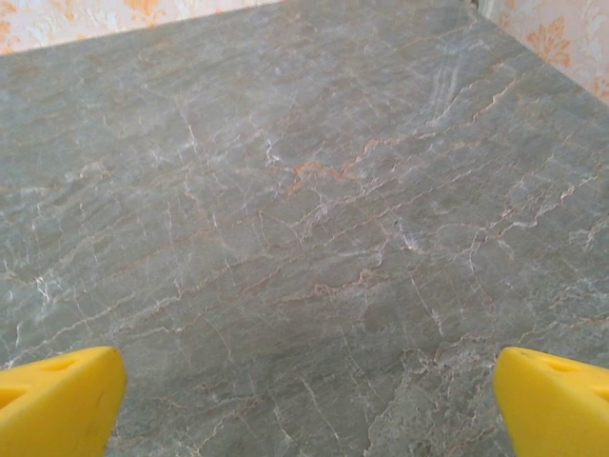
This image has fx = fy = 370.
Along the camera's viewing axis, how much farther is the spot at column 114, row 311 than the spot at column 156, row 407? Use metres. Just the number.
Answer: 0.028
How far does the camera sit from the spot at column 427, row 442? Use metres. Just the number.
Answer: 0.134
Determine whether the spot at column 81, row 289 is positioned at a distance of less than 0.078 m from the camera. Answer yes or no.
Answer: no
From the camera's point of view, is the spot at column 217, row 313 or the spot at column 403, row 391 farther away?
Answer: spot at column 217, row 313
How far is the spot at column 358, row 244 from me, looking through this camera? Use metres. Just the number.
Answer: 0.191
